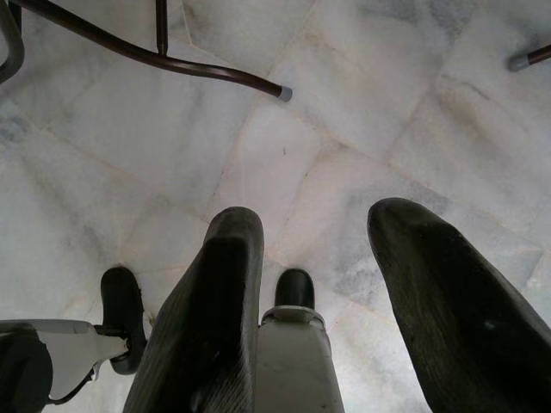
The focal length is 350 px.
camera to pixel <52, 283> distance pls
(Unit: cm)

I'd say 67.5 centimeters.

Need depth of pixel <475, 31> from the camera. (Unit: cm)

It's roughly 65.3 centimeters from the lens.

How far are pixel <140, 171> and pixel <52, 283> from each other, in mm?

About 275 millimeters apart.

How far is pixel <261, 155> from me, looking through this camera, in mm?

Maybe 665 millimeters.

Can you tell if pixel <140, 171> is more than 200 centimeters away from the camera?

no

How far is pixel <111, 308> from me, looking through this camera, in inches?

About 24.4 inches from the camera.

